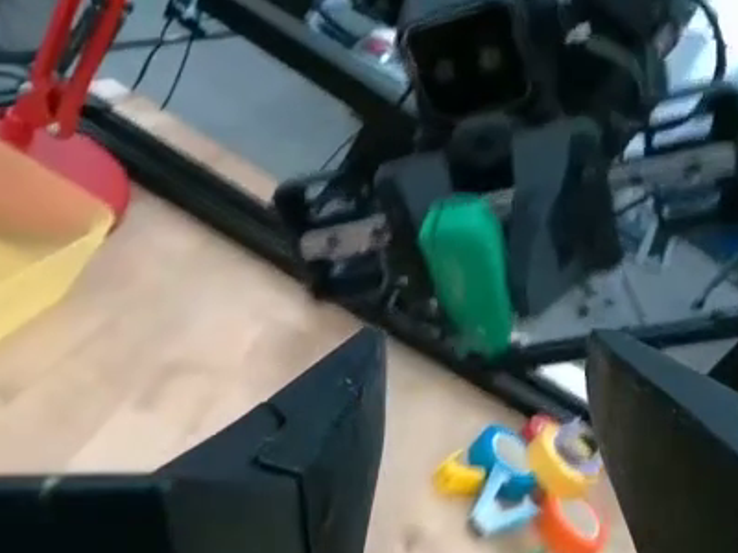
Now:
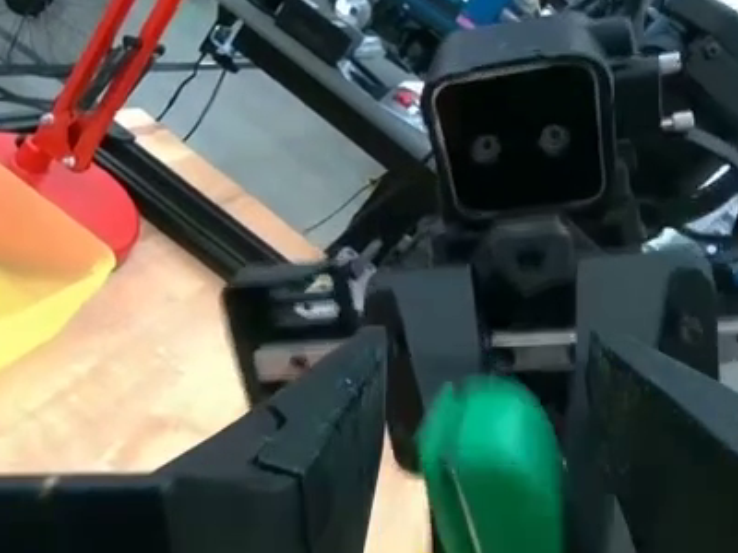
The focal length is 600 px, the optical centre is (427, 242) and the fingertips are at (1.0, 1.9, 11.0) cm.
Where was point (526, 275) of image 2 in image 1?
[482, 154]
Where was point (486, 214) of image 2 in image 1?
[452, 117]
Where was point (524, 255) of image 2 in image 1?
[481, 140]
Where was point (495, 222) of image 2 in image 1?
[459, 121]
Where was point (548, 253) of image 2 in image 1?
[497, 139]
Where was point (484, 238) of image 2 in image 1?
[452, 132]
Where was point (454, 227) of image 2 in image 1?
[431, 129]
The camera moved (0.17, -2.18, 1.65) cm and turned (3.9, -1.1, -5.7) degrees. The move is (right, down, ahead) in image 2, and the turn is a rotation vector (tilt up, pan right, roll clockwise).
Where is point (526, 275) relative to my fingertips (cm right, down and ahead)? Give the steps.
In image 1: (482, 154)
Lens distortion: small
With the camera's turn undone = (482, 154) rotated by (-3.9, 1.1, 5.7) degrees = (500, 202)
Disparity in y = 202 - 275 = -73 px
Pixels from centre = 202 - 242 = -40 px
Depth = (focal length * move down - pixels from centre * move ahead) / disparity = (600 * (-2.18) - (-40) * 1.65) / (-73) = (-1308 - (-66)) / (-73) = -1242 / (-73) = 17.0 cm
Right of the camera = (x - centre x) * depth / focal length = (526 - 427) * 17.0 / 600 = 2.8 cm
Down from the camera = (y - centre y) * depth / focal length = (275 - 242) * 17.0 / 600 = 0.9 cm
Offset = (right, down, depth) - fingertips = (2.8, 0.9, 17.0) - (1.0, 1.9, 11.0) = (1.8, -1.0, 6.0) cm
If I closed now, would that point be between the fingertips? no
